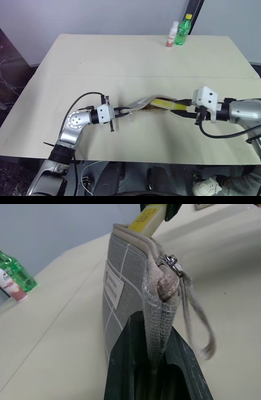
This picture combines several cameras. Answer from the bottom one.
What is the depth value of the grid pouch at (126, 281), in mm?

127 millimeters

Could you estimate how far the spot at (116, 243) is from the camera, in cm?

14.4 centimeters

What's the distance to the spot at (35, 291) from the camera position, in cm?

54.1 centimeters

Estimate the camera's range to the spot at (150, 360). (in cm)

6.1 centimeters

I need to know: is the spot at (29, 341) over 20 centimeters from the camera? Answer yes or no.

yes

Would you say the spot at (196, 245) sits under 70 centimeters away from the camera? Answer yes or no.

yes

